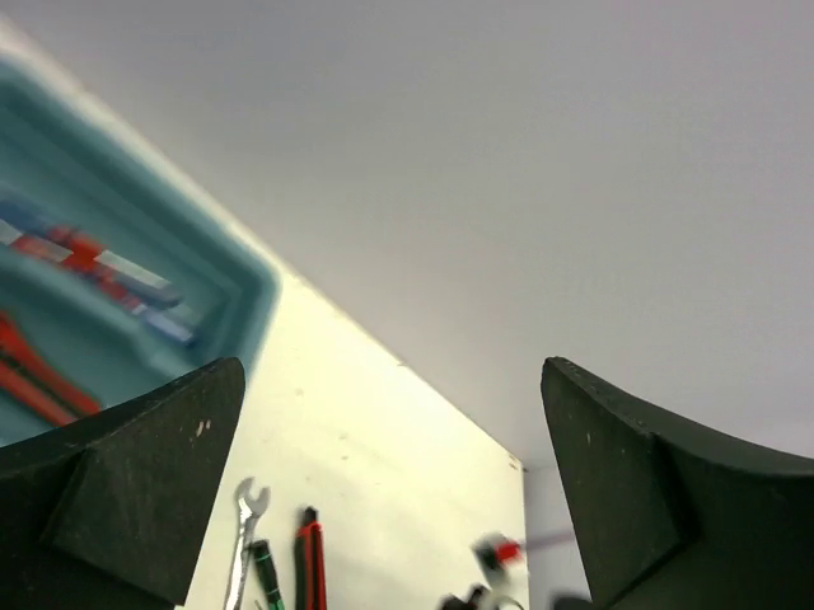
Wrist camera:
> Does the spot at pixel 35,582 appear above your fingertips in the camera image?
no
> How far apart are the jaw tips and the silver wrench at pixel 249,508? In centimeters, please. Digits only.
43.1
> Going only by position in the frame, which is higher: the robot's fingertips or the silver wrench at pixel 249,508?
the robot's fingertips
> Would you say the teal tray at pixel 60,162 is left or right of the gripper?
left
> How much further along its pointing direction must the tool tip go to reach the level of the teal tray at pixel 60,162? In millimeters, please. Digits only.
277
